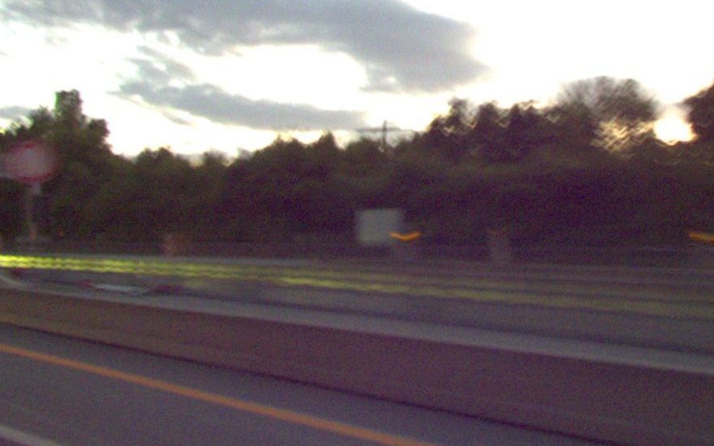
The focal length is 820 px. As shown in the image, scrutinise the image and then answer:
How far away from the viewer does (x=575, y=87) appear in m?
56.2

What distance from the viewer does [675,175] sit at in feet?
111

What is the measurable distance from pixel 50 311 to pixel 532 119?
52.9 m

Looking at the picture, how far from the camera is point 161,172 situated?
2608 inches

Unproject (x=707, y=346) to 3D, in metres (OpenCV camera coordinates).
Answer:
(4.23, 1.46, 9.54)

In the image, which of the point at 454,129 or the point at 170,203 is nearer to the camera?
the point at 170,203

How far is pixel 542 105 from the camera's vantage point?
209ft

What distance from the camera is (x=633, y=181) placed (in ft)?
116

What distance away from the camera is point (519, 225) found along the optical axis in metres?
38.8

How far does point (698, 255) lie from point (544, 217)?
32.4ft

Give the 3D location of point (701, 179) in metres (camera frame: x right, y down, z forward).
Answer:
(14.47, -1.76, 33.11)

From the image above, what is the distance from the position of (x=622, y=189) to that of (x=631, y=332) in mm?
26807

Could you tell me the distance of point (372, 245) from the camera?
44.1m

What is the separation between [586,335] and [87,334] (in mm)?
6522

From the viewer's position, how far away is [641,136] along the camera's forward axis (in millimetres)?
52649

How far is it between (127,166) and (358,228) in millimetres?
42663

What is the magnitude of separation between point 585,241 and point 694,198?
4.89m

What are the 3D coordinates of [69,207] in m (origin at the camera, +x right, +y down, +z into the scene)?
(-24.10, -1.29, 71.62)

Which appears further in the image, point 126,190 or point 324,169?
point 126,190

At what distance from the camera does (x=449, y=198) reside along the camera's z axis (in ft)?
140

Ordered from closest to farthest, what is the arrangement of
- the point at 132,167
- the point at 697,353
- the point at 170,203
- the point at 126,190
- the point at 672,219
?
the point at 697,353
the point at 672,219
the point at 170,203
the point at 126,190
the point at 132,167

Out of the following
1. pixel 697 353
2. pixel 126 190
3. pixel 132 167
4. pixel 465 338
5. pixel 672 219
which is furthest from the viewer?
pixel 132 167

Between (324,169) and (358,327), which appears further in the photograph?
(324,169)
